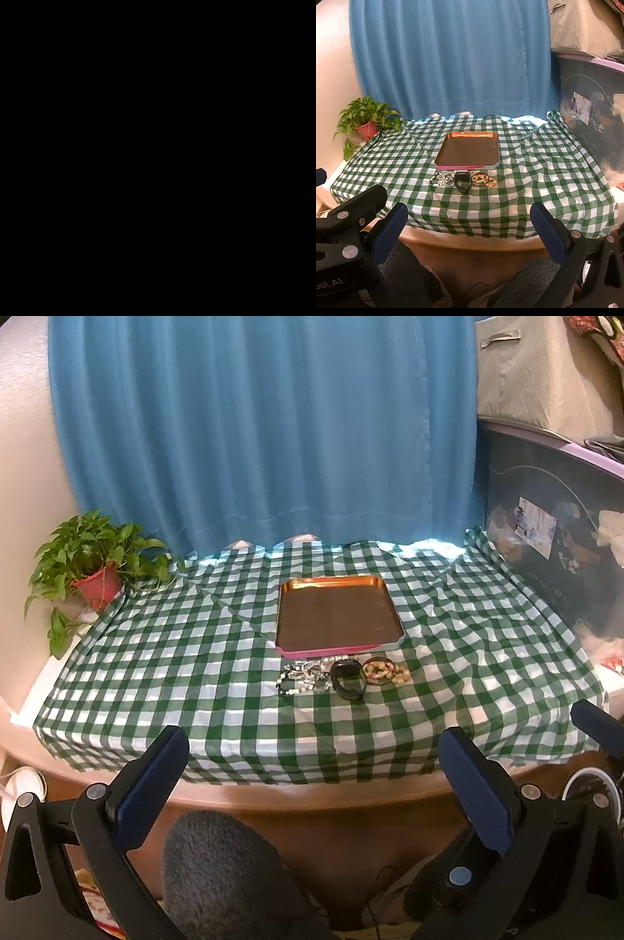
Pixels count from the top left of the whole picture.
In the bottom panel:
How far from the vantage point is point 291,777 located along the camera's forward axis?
47.8 centimetres

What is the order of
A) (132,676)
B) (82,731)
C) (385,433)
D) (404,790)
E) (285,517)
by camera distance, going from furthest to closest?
(285,517), (404,790), (385,433), (132,676), (82,731)

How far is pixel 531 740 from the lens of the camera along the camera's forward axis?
42.6cm

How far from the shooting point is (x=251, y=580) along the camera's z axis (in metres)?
0.771

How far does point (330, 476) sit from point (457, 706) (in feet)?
2.082

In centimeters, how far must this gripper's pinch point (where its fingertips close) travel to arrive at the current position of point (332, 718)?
33.4

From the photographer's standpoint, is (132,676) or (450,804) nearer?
(132,676)

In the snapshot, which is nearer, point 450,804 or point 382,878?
point 382,878

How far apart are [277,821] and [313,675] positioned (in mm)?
557

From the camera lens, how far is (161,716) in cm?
46.2

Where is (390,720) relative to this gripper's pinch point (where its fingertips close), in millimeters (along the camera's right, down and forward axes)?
(122, 102, 303)

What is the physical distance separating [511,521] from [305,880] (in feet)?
3.787

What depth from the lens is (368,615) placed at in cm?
63.3

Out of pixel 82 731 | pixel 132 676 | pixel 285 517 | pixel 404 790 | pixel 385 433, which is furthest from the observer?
pixel 285 517

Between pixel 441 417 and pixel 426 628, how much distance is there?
0.585 m

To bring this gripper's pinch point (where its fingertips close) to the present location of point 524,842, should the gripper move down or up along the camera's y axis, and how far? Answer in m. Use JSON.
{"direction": "down", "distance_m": 0.024}

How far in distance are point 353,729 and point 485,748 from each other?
25.1 centimetres

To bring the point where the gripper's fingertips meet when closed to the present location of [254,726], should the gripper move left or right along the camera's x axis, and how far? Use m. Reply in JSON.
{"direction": "left", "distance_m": 0.091}

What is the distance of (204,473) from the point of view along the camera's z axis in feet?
2.362

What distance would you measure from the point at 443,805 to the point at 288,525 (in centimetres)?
99.9

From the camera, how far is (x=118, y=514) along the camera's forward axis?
28.51 inches

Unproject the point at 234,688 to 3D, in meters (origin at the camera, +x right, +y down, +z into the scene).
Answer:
(-0.137, 0.107, 0.502)

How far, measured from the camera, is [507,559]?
0.710 metres

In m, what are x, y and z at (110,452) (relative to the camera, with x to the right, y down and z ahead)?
(-0.593, -0.528, 0.606)

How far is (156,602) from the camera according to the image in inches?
29.18

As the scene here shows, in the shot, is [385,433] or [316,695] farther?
[385,433]

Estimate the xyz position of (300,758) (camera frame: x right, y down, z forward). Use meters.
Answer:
(-0.018, 0.194, 0.411)
